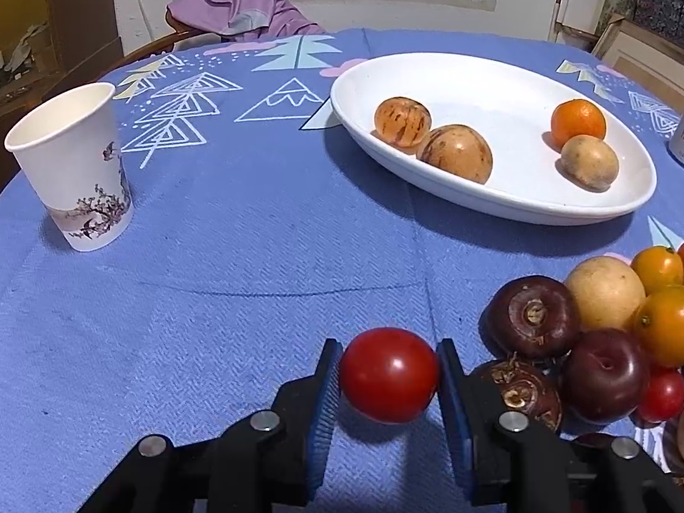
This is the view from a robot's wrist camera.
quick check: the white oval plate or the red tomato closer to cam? the red tomato
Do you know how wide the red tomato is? about 2.9 cm
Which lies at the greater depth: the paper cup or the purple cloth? the purple cloth
